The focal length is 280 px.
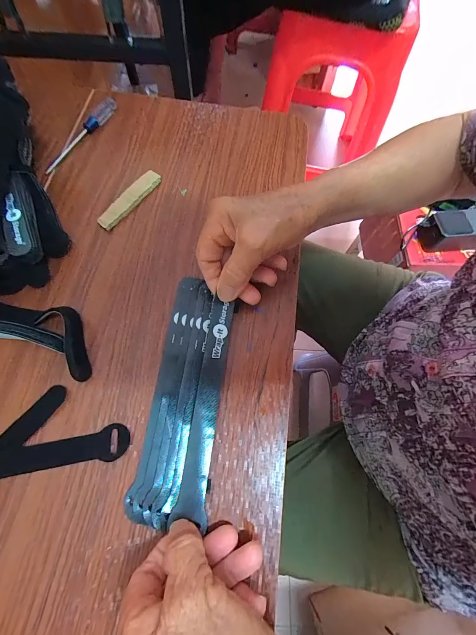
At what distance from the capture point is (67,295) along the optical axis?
273 millimetres

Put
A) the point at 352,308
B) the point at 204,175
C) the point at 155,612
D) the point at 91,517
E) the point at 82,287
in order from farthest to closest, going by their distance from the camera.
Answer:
1. the point at 352,308
2. the point at 204,175
3. the point at 82,287
4. the point at 91,517
5. the point at 155,612

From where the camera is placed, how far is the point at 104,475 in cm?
21.9

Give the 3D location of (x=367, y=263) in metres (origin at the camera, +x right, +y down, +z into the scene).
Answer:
(0.200, -0.084, 0.432)

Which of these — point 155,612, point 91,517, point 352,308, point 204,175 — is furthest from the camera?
point 352,308

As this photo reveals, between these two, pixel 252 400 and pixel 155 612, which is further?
pixel 252 400

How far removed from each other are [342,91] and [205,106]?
111.9cm

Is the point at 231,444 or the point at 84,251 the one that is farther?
the point at 84,251

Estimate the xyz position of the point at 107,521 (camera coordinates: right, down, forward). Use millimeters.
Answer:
(-97, 152, 208)

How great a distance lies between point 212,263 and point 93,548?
23.3 centimetres

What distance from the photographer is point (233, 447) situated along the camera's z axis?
231mm

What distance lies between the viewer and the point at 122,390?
0.240m

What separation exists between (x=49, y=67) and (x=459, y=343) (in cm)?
72.9

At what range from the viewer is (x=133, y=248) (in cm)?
28.5

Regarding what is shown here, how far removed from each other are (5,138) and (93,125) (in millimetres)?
99

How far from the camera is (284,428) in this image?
0.238 meters

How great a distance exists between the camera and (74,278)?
277mm

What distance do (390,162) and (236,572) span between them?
34.1 cm

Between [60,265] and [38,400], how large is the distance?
0.131m

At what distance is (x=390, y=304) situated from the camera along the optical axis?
376 millimetres

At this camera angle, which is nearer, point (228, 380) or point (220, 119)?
point (228, 380)

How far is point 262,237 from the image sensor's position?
0.696 ft

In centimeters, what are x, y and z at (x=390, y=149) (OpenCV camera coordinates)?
(13.9, -15.3, 25.5)
